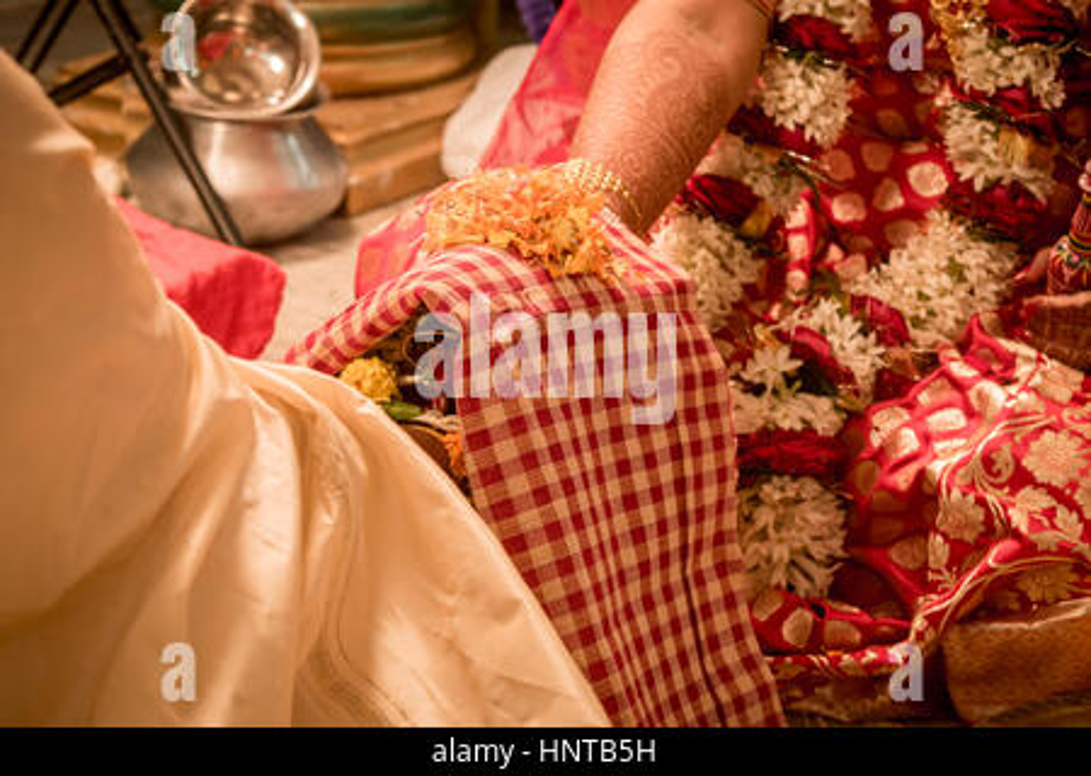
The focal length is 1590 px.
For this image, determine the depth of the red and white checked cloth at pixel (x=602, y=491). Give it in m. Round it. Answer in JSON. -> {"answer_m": 0.92}
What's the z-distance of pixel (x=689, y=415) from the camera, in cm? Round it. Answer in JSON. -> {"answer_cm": 95}
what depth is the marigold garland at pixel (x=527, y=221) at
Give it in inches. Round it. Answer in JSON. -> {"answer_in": 37}
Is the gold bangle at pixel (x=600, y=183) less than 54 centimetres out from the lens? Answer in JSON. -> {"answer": false}
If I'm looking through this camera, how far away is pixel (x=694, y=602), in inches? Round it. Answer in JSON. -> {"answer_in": 38}
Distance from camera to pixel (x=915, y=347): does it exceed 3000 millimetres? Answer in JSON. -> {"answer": false}
